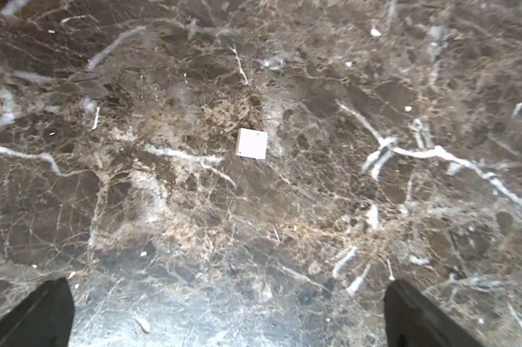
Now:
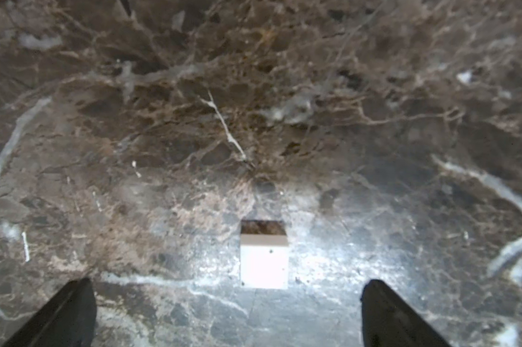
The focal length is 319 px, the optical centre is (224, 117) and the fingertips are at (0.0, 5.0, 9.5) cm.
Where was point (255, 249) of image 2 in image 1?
[249, 132]
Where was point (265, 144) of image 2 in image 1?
[258, 78]
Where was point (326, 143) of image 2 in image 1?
[288, 83]
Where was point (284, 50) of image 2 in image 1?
[273, 32]
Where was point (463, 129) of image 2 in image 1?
[348, 88]
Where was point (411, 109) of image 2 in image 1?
[327, 74]
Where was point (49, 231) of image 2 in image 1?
[117, 109]
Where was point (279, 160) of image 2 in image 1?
[264, 88]
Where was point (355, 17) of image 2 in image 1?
[304, 26]
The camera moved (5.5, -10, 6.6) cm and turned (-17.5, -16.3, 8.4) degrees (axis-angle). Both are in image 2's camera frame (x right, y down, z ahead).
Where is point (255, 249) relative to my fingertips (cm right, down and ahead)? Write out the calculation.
Match in image 1: (249, 132)
Lens distortion: small
Without the rotation = (249, 132) rotated by (17.5, 16.3, -8.4) degrees = (343, 18)
Disparity in y = 18 - 249 = -231 px
Pixels from centre = 18 - 117 = -99 px
Depth = (focal length * move down - pixels from centre * move ahead) / disparity = (319 * (-10) - (-99) * 6.6) / (-231) = (-3190 - (-653.4)) / (-231) = -2536.6 / (-231) = 11.0 cm
Right of the camera: about 1.1 cm
Down from the camera: about 4.3 cm
From the fingertips = (right, down, depth) - fingertips = (1.1, 4.3, 11.0) - (0.0, 5.0, 9.5) = (1.1, -0.7, 1.5) cm
Between the fingers? no
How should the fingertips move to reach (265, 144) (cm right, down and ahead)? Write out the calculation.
Match in image 1: (258, 78)
Lens distortion: small
Without the rotation = (258, 78) rotated by (17.5, 16.3, -8.4) degrees = (349, -49)
Disparity in y = -49 - 144 = -193 px
Pixels from centre = -49 - 117 = -166 px
Depth = (focal length * move down - pixels from centre * move ahead) / disparity = (319 * (-10) - (-166) * 6.6) / (-193) = (-3190 - (-1095.6)) / (-193) = -2094.4 / (-193) = 10.9 cm
Right of the camera = (x - centre x) * depth / focal length = (265 - 224) * 10.9 / 319 = 1.4 cm
Down from the camera = (y - centre y) * depth / focal length = (144 - 117) * 10.9 / 319 = 0.9 cm
From the fingertips = (right, down, depth) - fingertips = (1.4, 0.9, 10.9) - (0.0, 5.0, 9.5) = (1.4, -4.1, 1.4) cm
Between the fingers? no
